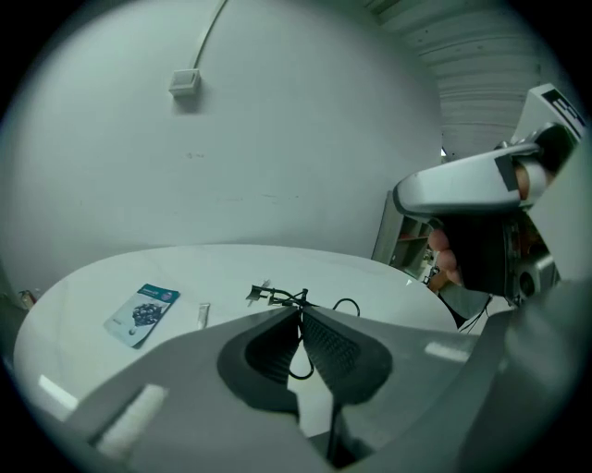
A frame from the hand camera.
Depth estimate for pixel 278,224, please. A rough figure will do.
around 56 cm

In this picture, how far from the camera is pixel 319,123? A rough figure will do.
around 47 cm

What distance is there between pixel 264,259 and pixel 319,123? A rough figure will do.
around 56 cm

